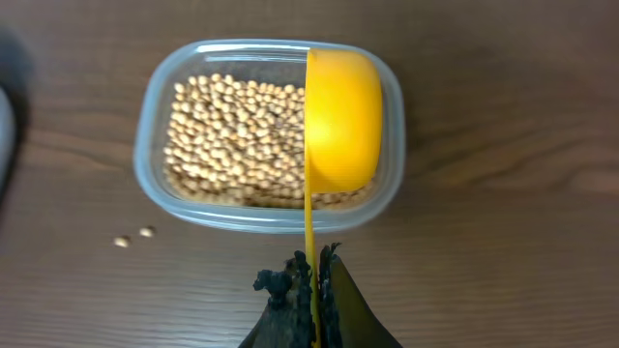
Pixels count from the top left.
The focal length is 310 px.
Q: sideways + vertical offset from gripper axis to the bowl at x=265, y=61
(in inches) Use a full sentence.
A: Aligning the claw with the bowl at x=265, y=61 in gripper coordinates takes 1.1 in left and 2.0 in up.
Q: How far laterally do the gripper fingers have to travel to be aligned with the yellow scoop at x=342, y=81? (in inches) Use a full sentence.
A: The left/right displacement of the yellow scoop at x=342, y=81 relative to the tool tip is 0.5 in right.
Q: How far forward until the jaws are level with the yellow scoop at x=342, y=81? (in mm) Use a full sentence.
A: Looking down the gripper's axis, the fingertips are behind the yellow scoop at x=342, y=81 by 43 mm.
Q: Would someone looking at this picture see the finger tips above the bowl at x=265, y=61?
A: No.
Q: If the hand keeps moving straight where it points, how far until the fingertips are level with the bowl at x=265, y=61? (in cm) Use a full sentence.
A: The along-axis distance from the fingertips to the bowl at x=265, y=61 works out to 14.9 cm.
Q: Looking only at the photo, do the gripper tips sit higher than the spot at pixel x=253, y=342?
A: Yes.
